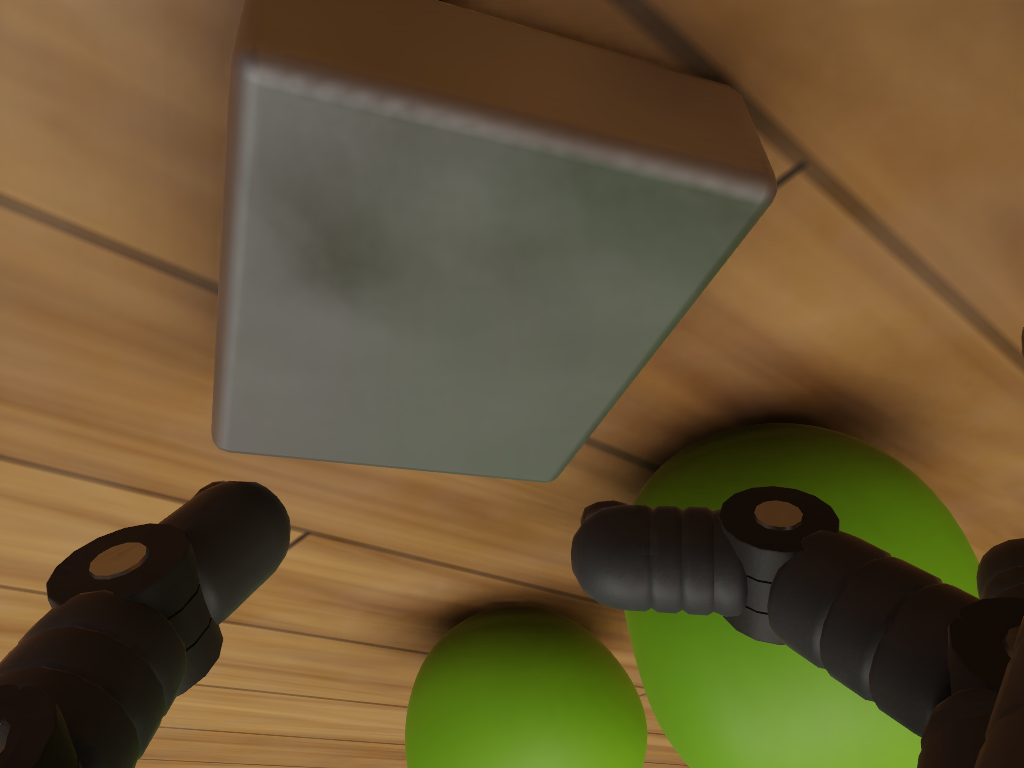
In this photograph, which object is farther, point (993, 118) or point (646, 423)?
point (646, 423)

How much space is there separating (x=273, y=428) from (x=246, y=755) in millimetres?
614

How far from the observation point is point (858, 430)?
0.944 ft

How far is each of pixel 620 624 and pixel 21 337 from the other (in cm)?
35.6

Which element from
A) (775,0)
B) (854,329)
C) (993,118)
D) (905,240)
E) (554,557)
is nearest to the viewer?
(775,0)

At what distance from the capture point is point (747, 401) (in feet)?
0.869

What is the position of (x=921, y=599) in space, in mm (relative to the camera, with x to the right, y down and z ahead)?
(48, 25, 88)

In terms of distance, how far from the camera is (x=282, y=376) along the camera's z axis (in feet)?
0.575

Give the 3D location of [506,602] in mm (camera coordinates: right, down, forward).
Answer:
(-3, 118, 411)

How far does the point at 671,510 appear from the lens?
0.111 metres

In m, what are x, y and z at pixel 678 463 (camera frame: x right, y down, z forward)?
(0.060, 0.029, 0.273)

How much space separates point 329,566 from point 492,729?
4.22 inches

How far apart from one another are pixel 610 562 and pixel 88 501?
0.818 feet

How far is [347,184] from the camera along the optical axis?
132 millimetres

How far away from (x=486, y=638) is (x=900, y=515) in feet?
0.725

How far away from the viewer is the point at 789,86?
6.43 inches

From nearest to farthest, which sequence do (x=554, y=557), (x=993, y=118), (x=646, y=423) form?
(x=993, y=118) → (x=646, y=423) → (x=554, y=557)

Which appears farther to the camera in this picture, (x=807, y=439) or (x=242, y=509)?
(x=807, y=439)

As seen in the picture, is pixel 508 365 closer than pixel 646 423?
Yes

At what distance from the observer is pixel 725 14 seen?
5.86 inches

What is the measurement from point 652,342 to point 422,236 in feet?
0.202

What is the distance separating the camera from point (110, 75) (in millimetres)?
149

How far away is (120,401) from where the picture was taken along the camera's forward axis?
23.7 cm
